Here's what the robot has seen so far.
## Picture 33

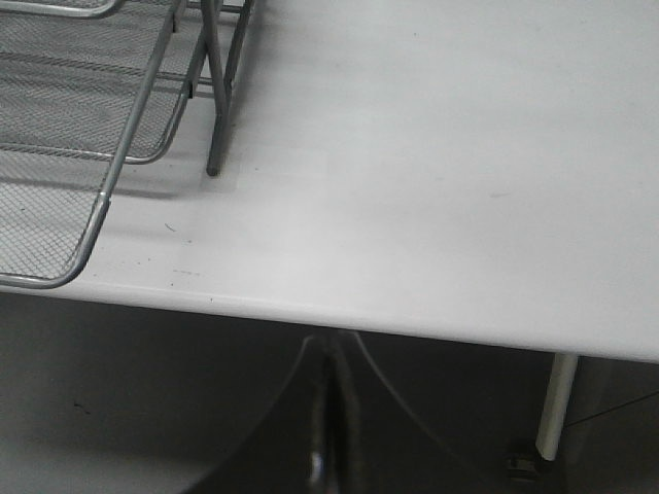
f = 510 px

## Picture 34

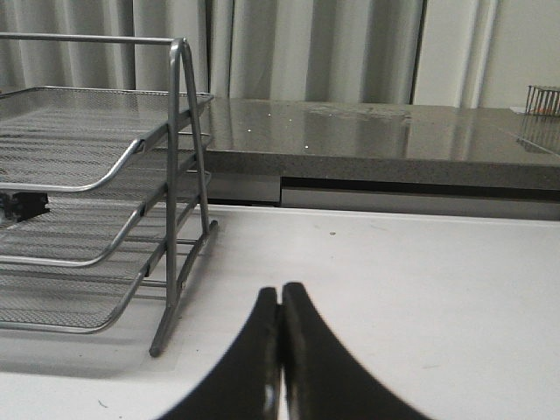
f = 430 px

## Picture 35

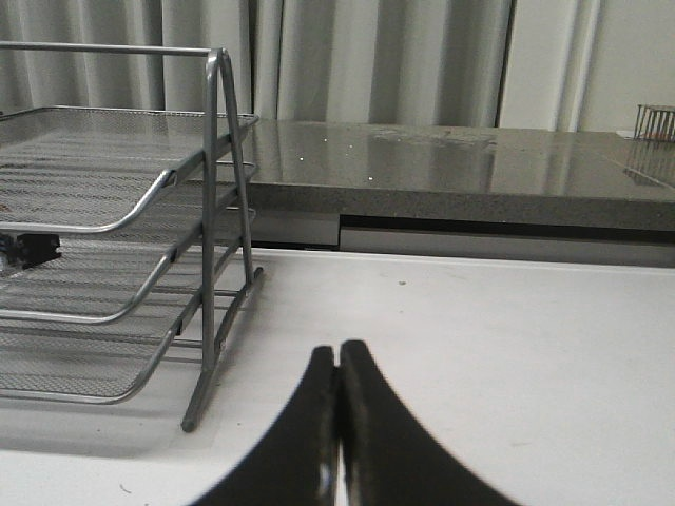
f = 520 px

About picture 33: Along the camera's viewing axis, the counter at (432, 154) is 449 mm out.
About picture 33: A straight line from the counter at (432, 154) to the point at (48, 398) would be 1006 mm long.
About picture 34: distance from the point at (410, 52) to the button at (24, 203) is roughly 1027 mm
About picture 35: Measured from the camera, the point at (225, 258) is 498 mm away.
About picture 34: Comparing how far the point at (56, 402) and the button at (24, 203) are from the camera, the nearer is the point at (56, 402).
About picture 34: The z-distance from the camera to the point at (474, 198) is 692 mm.
